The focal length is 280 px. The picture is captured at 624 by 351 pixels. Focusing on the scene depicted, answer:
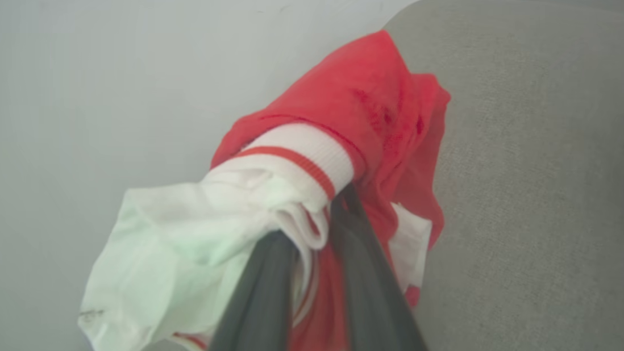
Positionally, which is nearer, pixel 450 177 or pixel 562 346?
pixel 562 346

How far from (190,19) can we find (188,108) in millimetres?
131

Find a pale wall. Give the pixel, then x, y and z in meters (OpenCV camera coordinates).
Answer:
[79,45], at (-0.269, -0.150, 0.315)

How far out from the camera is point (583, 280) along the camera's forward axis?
0.214 m

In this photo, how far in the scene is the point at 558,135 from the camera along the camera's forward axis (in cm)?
27.9

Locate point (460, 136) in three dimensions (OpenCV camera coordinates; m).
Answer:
(0.174, -0.046, 0.314)

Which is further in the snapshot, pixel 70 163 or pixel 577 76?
pixel 70 163

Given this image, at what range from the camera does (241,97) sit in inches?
19.96

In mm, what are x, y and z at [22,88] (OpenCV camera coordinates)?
(-314, -93, 295)

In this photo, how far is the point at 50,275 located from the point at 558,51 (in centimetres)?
76.7

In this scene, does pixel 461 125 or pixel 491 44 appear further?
pixel 491 44

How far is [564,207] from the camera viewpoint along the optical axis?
0.801 feet

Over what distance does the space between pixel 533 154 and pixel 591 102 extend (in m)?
0.111

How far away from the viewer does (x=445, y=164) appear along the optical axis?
0.985ft

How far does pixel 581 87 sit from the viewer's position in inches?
11.85

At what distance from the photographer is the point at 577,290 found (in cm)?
21.3

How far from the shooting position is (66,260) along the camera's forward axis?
402mm

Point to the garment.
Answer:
(364,107)
